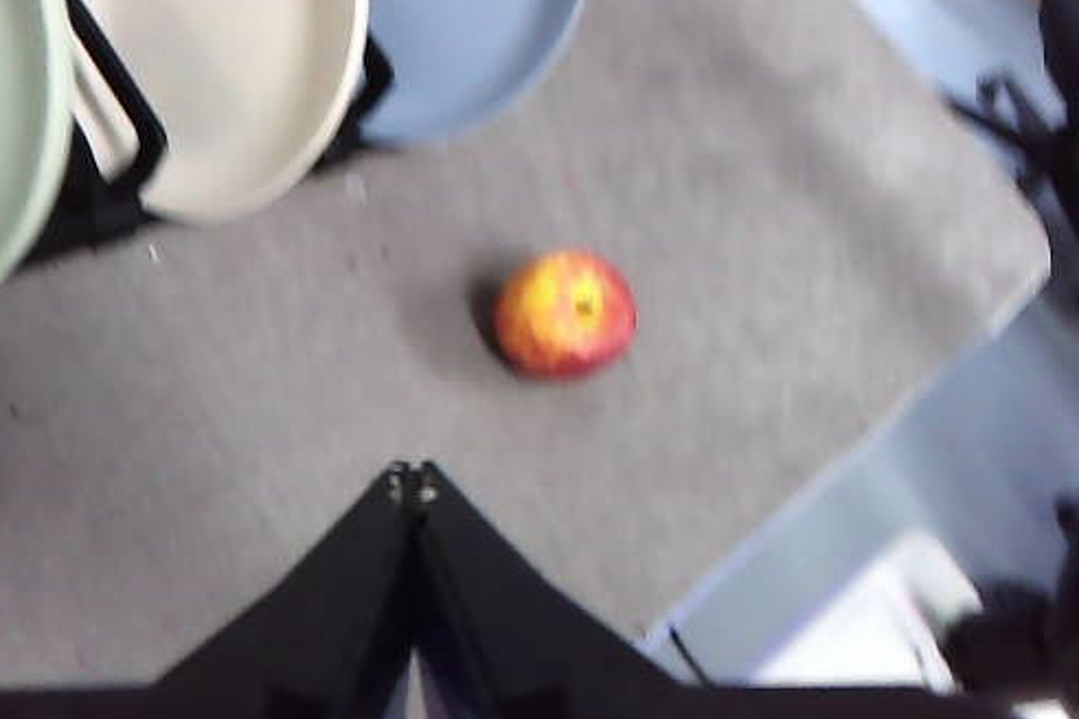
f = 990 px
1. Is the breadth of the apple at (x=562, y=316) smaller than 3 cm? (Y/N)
N
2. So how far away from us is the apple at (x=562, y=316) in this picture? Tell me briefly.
The apple at (x=562, y=316) has a depth from the camera of 51.5 cm.
